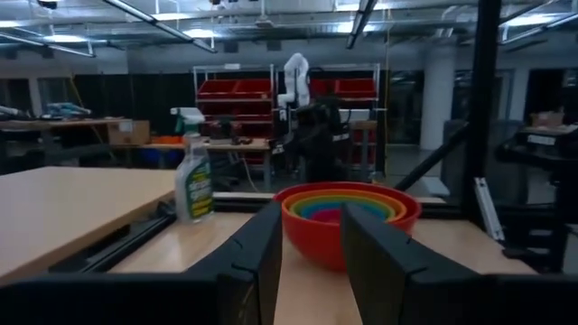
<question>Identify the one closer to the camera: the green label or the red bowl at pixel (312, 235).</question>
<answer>red bowl</answer>
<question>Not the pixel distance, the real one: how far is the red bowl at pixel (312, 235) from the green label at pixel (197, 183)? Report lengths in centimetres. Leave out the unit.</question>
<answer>37.2</answer>
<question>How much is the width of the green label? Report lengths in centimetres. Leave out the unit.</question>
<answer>6.3</answer>
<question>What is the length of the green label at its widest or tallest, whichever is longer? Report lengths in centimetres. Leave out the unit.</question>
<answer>12.1</answer>
